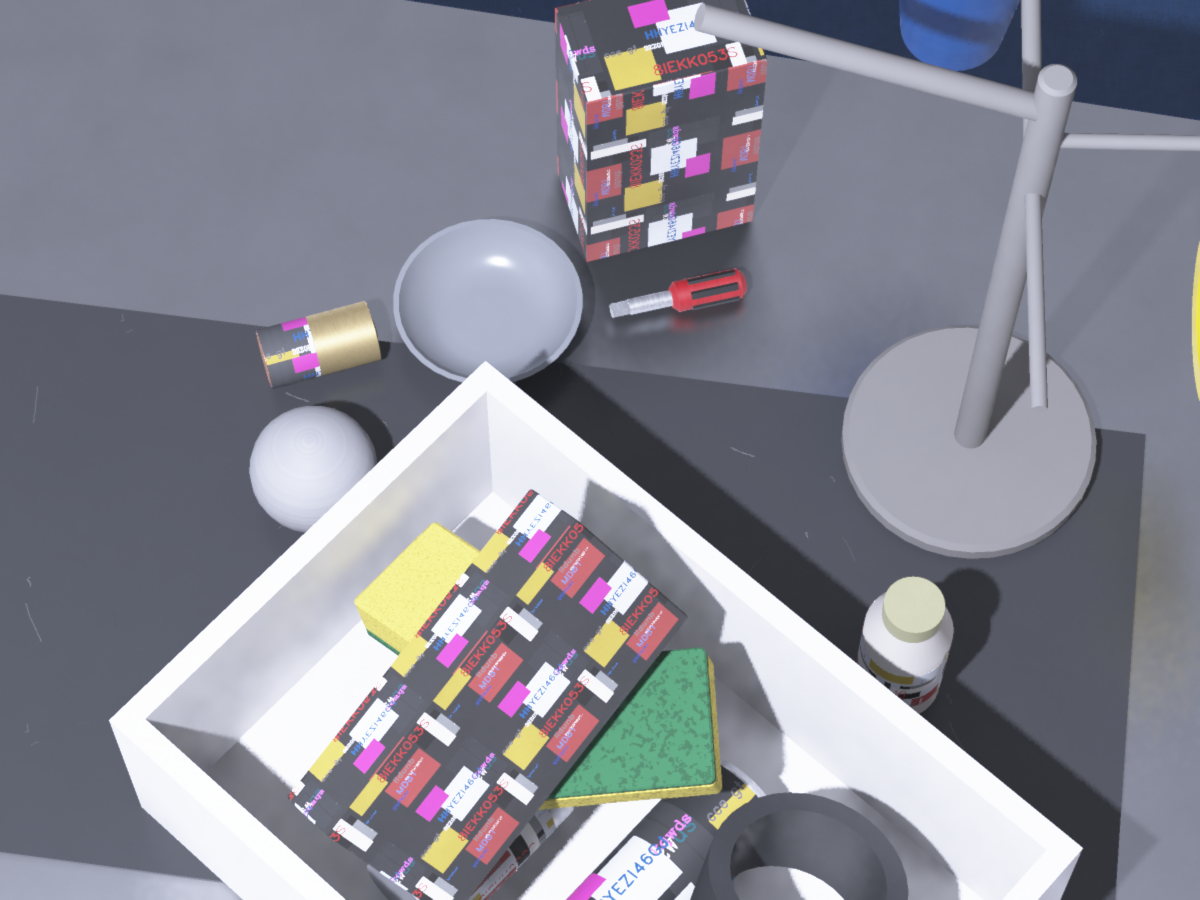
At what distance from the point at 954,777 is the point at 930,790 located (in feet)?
0.123

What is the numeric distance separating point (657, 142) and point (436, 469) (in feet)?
0.705

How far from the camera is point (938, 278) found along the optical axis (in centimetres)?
172.4

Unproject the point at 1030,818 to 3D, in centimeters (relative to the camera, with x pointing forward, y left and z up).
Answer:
(145.6, -20.1, -17.2)

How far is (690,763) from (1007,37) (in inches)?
52.97

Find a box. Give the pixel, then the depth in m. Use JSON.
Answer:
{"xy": [654, 122], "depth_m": 1.616}

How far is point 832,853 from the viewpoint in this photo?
1509mm

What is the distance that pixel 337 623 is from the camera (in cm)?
160.0

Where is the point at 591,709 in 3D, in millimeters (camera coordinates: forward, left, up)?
(1450, 4, -121)

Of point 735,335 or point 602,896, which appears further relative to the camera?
point 735,335

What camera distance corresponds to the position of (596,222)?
1.691 metres

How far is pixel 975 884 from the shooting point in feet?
5.092

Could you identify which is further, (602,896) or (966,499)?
(966,499)

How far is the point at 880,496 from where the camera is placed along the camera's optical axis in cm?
164.6

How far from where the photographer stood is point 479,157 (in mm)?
1757

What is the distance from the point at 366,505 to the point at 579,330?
22.9cm

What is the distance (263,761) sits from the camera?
1.591 m

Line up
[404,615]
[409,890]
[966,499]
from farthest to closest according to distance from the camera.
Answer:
1. [966,499]
2. [404,615]
3. [409,890]
